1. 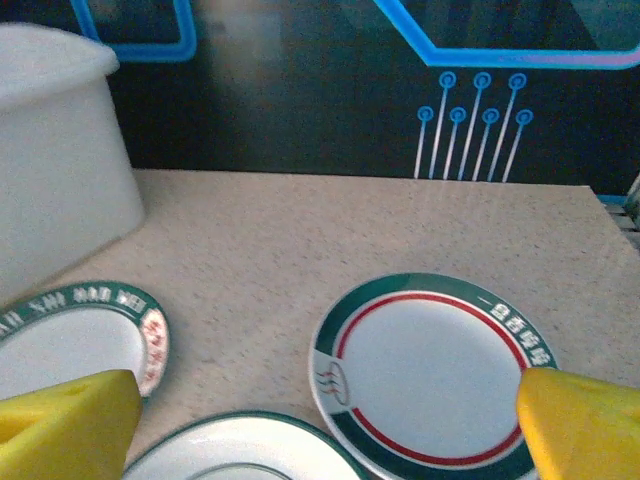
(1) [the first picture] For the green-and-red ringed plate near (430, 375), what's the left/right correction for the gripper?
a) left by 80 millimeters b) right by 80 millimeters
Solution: b
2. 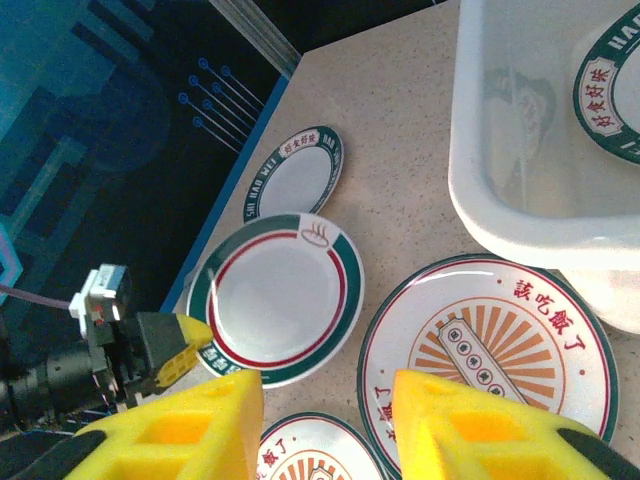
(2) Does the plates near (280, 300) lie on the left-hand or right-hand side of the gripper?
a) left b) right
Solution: a
